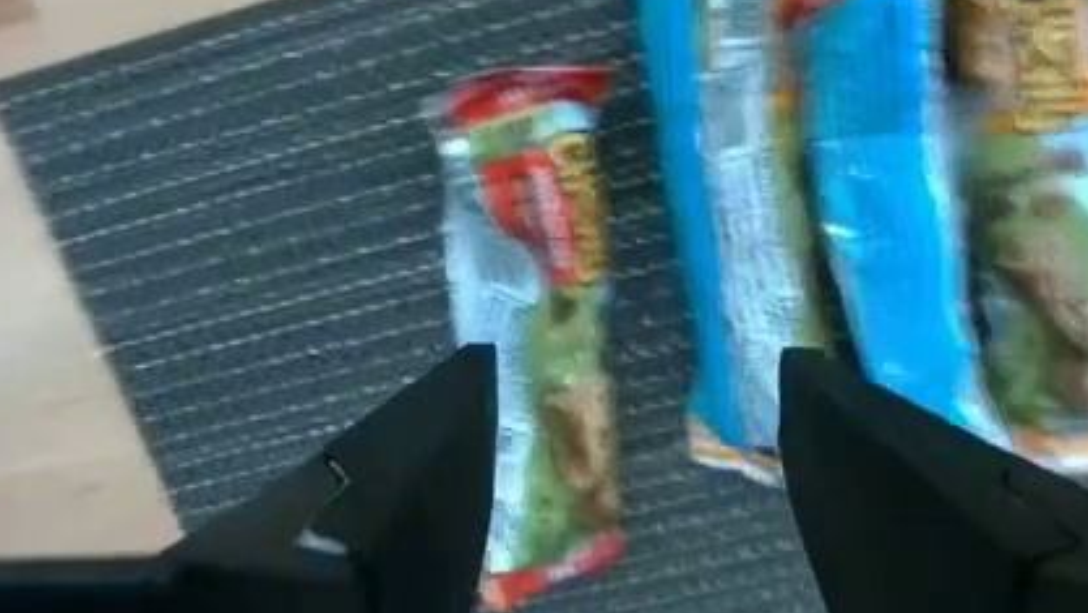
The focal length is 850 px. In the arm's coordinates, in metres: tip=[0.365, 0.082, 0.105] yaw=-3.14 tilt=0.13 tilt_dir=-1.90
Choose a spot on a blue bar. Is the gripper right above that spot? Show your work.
Blue bar: at (724, 173)
Spot straight below the gripper: (593, 245)
Offset right in the image ≈ 0.026 m
Offset up in the image ≈ 0.016 m
Image right, in the arm's axes = (cos(yaw), sin(yaw)) = (cos(-3.14), sin(-3.14)) = (-1.000, -0.002)
Image up, in the arm's axes = (-sin(yaw), cos(yaw)) = (0.002, -1.000)
Move = offset right × image right + offset up × image up = 0.026 × (-1.000, -0.002) + 0.016 × (0.002, -1.000) = (-0.026, -0.016) m
Goal = tip + move = (0.365, 0.082) + (-0.026, -0.016) = (0.339, 0.066) m
Distance to move = √((-0.026)² + (-0.016)²) = 0.031 m
Lined up (within 0.02 m)? 0.031 ≥ 0.02, so no
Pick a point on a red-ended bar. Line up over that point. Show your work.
Red-ended bar: at (533, 322)
Spot straight below the gripper: (593, 245)
Offset right in the image ≈ -0.013 m
Offset up in the image ≈ -0.019 m
Image right, in the arm's axes = (cos(yaw), sin(yaw)) = (cos(-3.14), sin(-3.14)) = (-1.000, -0.002)
Image up, in the arm's axes = (-sin(yaw), cos(yaw)) = (0.002, -1.000)
Move = offset right × image right + offset up × image up = -0.013 × (-1.000, -0.002) + (-0.019) × (0.002, -1.000) = (0.013, 0.019) m
Goal = tip + move = (0.365, 0.082) + (0.013, 0.019) = (0.378, 0.101) m
Distance to move = √(0.013² + 0.019²) = 0.023 m
Lined up before moving (within 0.02 m)? 0.023 ≥ 0.02, so no
